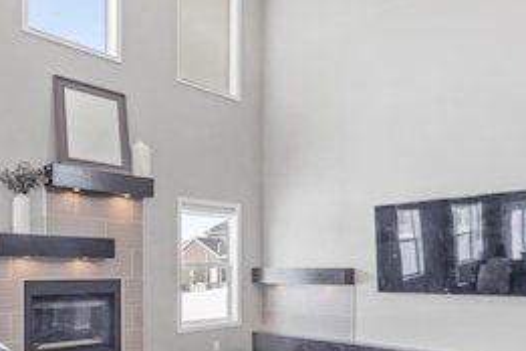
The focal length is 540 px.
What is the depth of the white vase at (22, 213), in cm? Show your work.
Edge pixels: (21, 193), (20, 233)
Physical span ≈ 33.9 cm
Span in the image = √((21 - 20)² + (233 - 193)²) = 40 px
Distance = focal length · physical span / span in the image = 540 · 33.9 / 40 = 457.6 cm
